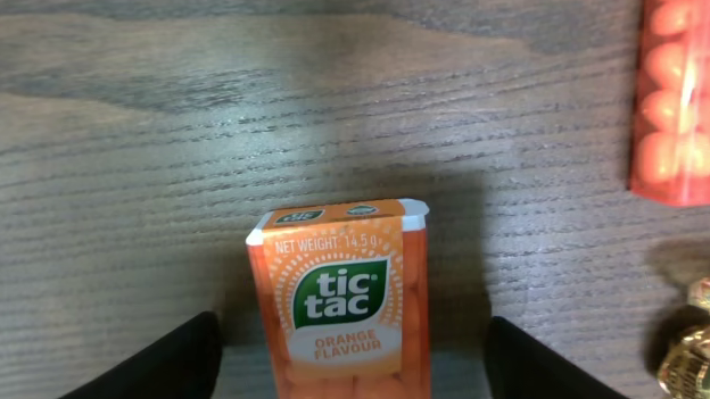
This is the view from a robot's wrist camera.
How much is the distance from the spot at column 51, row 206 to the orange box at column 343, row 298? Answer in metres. 0.076 m
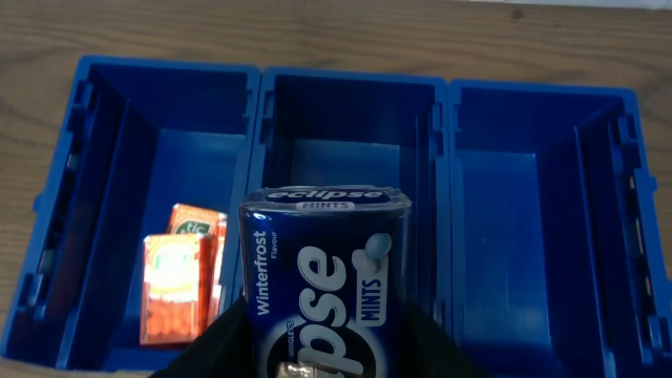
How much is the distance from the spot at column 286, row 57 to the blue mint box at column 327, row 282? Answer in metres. 0.245 m
